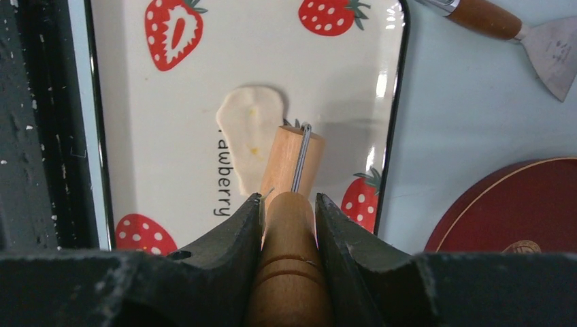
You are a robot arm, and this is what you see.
Query: Point [113, 213] is less than 0.6 meters from camera, true?
Result: yes
Query: Estimate how far from the lens point [19, 63] is. Answer in a sentence.
Result: Point [19, 63] lies at roughly 0.233 meters from the camera.
Query: What's the depth of point [149, 104] in this frame? Answer in a sentence.
Result: The estimated depth of point [149, 104] from the camera is 0.257 meters.
